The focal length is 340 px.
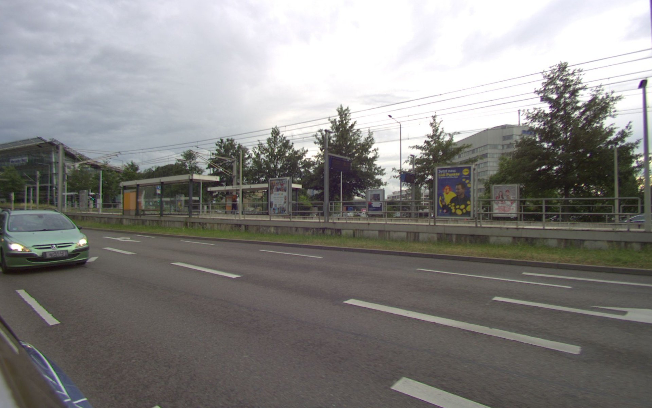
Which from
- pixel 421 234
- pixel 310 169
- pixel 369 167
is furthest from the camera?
pixel 310 169

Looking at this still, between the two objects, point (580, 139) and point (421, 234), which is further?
point (580, 139)

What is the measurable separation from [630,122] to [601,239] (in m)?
27.0

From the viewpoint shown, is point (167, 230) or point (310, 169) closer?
point (167, 230)

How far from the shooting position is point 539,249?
9.81 m

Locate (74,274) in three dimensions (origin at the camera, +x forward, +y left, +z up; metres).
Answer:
(7.98, 5.80, -1.64)

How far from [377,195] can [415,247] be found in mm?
14205

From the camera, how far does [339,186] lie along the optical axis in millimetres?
38809

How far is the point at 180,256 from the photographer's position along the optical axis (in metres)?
10.7

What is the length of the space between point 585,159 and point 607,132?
2.78m

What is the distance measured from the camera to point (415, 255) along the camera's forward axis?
396 inches

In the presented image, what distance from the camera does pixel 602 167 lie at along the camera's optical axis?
2745cm

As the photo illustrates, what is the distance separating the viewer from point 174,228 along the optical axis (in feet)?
74.2

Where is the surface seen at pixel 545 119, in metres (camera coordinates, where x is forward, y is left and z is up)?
(27.75, -18.35, 6.61)

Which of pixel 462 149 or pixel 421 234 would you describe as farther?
pixel 462 149

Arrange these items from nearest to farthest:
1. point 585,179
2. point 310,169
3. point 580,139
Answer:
point 580,139
point 585,179
point 310,169

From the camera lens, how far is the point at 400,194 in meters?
38.5

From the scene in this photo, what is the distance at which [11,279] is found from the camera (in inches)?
293

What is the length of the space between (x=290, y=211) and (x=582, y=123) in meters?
28.1

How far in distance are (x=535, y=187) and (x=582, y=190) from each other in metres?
3.43

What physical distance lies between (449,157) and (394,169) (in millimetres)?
5925

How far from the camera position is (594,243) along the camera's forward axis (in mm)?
9595

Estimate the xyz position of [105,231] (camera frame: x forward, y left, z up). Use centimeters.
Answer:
(2359, 1498, -190)
